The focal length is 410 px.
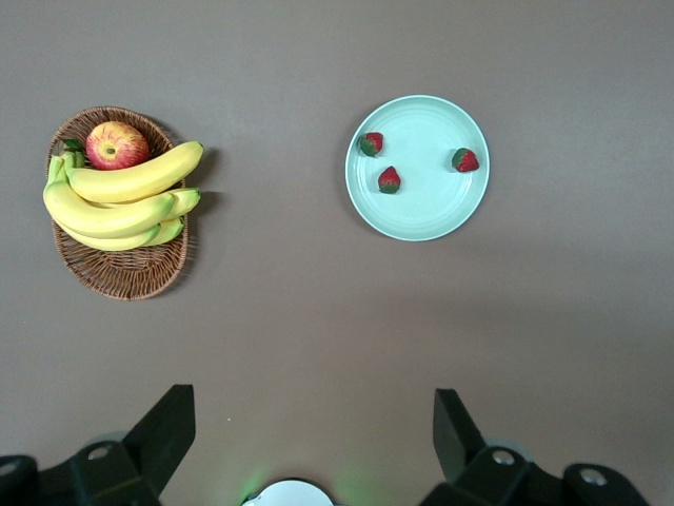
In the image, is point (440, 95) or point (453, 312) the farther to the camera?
point (453, 312)

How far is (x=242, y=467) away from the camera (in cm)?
70.8

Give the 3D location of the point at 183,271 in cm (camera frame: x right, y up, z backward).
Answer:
(-24.5, -2.2, -63.7)

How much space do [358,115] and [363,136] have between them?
0.129ft

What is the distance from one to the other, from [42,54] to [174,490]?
0.733 m

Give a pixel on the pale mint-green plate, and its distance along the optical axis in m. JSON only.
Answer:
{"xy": [421, 210], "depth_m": 0.593}

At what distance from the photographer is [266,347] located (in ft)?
2.158

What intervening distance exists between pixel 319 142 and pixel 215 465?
0.574m

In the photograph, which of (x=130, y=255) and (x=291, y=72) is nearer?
(x=291, y=72)

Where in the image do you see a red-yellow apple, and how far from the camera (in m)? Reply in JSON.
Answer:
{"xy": [117, 144], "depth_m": 0.532}

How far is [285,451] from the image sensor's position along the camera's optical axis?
69.7cm

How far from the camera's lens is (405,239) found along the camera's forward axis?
1.925 ft

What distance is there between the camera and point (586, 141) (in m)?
0.571

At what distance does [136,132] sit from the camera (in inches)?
21.74

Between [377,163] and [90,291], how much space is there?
19.57 inches

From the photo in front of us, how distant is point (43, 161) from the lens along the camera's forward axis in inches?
23.98

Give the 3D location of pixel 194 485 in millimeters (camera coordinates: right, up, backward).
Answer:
(-260, -405, -720)

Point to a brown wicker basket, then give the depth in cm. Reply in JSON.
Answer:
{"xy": [121, 274], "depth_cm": 62.9}

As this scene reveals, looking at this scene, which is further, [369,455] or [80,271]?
[369,455]

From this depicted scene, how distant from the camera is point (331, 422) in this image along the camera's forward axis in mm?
681
